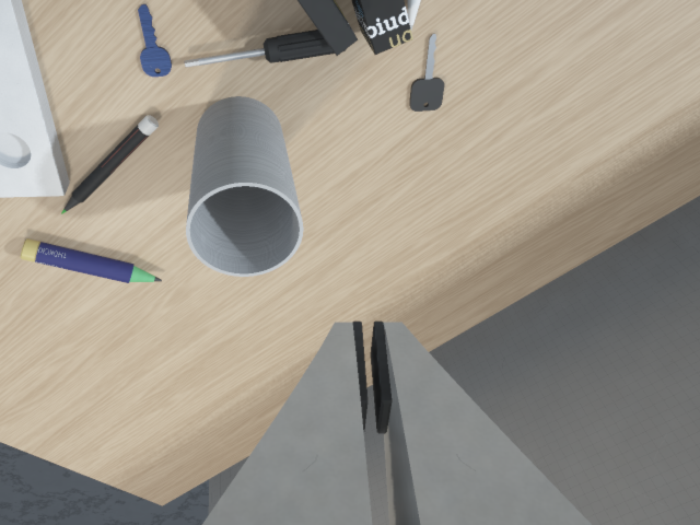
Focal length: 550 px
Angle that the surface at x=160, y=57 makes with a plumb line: 89°
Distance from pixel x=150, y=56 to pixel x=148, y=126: 4.9 cm
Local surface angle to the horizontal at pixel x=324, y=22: 0°
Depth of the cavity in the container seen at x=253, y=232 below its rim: 12.1 cm
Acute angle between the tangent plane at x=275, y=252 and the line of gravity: 1°
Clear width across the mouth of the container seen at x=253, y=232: 6.6 cm
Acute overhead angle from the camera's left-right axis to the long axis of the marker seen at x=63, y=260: 27°
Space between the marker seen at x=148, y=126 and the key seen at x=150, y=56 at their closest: 2.9 cm
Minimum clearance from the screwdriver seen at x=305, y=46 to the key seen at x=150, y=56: 1.1 cm
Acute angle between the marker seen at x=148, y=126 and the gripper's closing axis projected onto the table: 41°
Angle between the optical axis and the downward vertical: 41°
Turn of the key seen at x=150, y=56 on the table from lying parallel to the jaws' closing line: 89°
